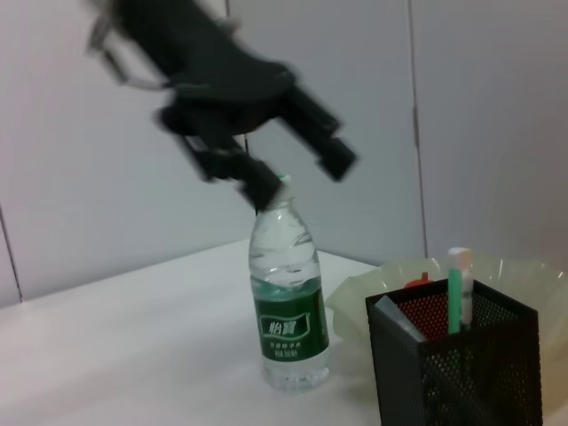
The green-and-white stick located at 457,288 or the spot at 358,375, which one's closer?
The green-and-white stick located at 457,288.
If you measured from the camera, would the spot at 509,172 or the spot at 115,331 be closer?
The spot at 509,172.
Looking at this photo, what's the depth of the spot at 474,302? Report lengths in mm.
347 mm.
Which is closer to where the photo was taken from, the spot at 248,205 or the spot at 410,178?
The spot at 410,178.
